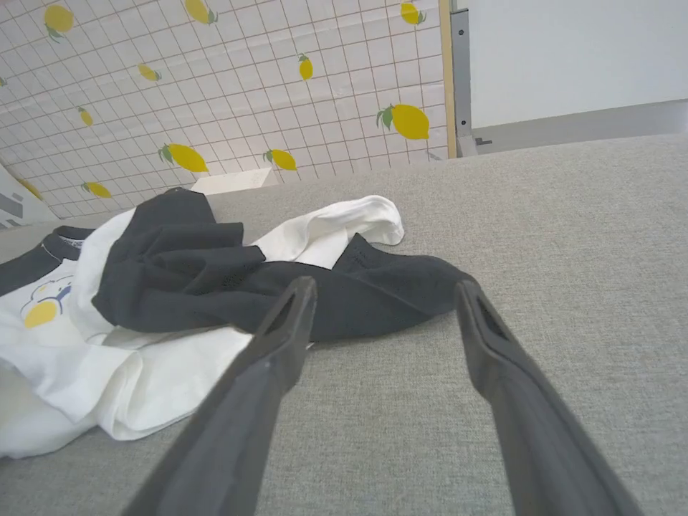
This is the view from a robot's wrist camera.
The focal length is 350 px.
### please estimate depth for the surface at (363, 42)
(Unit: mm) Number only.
713

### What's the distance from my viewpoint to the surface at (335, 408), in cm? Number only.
18.9

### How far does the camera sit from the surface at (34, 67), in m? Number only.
0.845

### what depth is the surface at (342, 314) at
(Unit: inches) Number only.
8.3

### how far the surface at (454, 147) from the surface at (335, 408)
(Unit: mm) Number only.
785

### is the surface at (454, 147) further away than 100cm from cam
No

